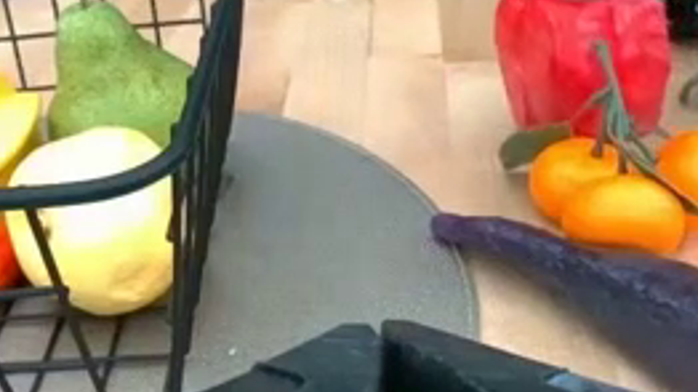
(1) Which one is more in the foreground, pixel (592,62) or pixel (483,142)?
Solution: pixel (592,62)
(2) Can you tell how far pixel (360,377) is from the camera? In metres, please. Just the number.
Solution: 0.077
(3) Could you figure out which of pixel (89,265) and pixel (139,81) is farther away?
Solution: pixel (139,81)
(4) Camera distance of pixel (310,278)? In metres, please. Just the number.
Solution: 0.359
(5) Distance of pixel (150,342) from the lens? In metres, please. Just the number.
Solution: 0.328
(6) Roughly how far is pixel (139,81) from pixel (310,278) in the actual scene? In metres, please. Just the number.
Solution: 0.110
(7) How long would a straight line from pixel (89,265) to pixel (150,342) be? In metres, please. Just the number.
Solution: 0.046
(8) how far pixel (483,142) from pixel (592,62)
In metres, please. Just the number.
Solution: 0.091
